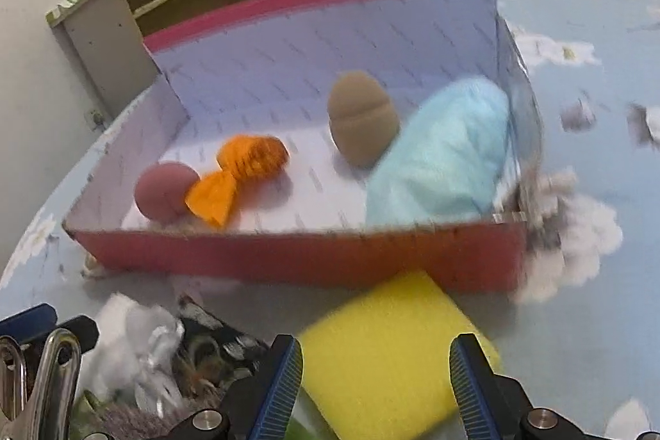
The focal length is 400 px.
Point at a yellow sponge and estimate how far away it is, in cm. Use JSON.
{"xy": [391, 371], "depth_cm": 13.7}
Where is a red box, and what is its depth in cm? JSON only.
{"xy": [314, 255], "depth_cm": 16.3}
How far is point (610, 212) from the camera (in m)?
0.176
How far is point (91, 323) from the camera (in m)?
0.162
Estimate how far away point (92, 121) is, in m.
1.211
